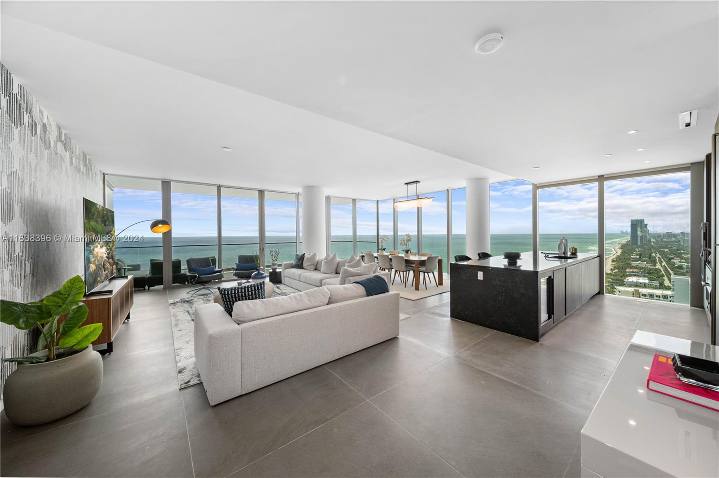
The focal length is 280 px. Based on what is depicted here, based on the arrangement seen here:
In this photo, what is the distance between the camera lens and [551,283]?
367 centimetres

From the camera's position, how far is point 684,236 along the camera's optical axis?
4832 millimetres

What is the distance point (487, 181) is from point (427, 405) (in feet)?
20.3

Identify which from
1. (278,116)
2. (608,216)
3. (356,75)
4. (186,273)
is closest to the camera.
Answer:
(356,75)

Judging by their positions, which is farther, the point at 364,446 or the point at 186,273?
the point at 186,273

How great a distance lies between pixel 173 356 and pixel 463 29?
12.6ft

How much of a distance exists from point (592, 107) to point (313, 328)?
3311mm

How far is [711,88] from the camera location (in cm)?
225

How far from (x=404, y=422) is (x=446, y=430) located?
0.91ft

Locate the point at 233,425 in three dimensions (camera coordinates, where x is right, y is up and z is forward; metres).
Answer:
(-0.87, -1.28, 1.92)

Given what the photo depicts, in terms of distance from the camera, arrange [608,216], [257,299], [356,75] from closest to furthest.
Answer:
1. [356,75]
2. [257,299]
3. [608,216]

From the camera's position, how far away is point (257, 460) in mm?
1616

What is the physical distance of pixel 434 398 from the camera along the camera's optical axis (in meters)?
2.20

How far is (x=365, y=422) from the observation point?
1.92m

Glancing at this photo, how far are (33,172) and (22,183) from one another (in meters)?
0.31

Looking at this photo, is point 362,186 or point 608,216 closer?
point 608,216

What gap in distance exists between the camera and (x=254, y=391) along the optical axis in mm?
2336

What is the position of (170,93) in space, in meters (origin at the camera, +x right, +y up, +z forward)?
(-1.82, 1.40, 2.67)

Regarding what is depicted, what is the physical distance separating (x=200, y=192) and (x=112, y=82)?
556cm

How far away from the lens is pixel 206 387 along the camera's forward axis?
7.32 ft

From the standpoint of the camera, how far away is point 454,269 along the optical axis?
13.7 feet

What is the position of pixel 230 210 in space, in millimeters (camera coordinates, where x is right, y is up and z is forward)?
(-3602, 798, 7781)

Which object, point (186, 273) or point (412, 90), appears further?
point (186, 273)
